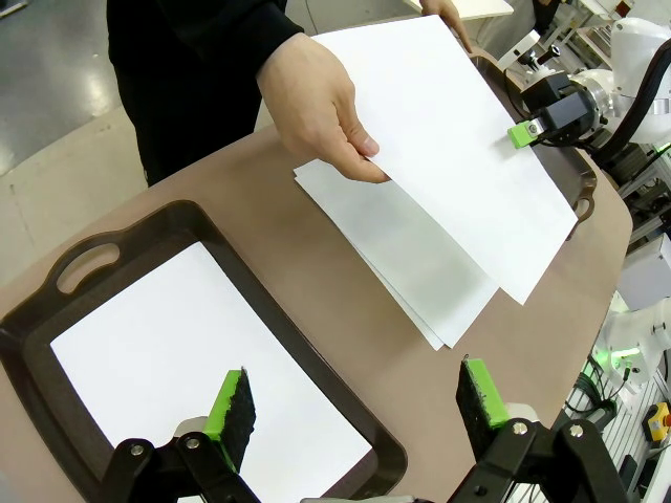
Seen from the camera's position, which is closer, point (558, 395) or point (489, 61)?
point (558, 395)

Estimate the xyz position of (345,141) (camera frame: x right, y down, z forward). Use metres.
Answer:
(0.009, -0.086, 0.278)

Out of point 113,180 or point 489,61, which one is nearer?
point 489,61

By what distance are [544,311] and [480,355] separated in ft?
0.508

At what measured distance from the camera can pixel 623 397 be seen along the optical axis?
0.670 metres

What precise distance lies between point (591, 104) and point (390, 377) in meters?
0.428

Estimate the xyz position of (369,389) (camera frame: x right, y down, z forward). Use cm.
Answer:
(3.9, 14.9, 40.2)

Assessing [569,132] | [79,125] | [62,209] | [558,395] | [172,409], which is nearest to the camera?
[172,409]

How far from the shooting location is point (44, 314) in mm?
321

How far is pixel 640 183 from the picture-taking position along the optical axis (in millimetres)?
1490

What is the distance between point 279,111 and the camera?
0.274 metres

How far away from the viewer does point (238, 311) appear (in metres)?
0.391

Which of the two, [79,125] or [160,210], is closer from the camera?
[160,210]

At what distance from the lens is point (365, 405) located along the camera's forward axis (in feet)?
1.202

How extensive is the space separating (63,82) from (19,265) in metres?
1.031

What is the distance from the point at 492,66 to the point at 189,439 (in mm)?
885

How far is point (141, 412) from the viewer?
0.320 meters

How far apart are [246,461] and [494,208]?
34.9 cm

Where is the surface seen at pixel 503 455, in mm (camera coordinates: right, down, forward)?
(42, 49, 77)

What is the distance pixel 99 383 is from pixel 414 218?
17.31 inches

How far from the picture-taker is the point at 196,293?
386 millimetres

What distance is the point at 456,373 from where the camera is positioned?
1.439ft

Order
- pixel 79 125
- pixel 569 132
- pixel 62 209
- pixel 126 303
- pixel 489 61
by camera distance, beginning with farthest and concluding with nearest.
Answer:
1. pixel 79 125
2. pixel 62 209
3. pixel 489 61
4. pixel 569 132
5. pixel 126 303
